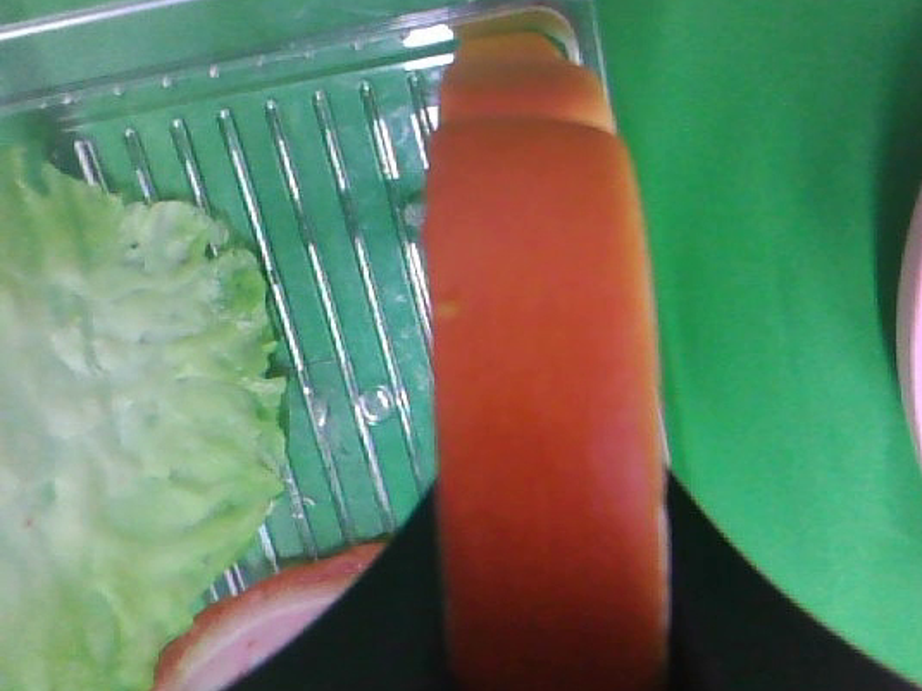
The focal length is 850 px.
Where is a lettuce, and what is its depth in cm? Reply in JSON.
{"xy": [143, 438], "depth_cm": 19.7}
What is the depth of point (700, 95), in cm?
19.3
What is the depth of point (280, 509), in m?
0.22
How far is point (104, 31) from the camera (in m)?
0.19
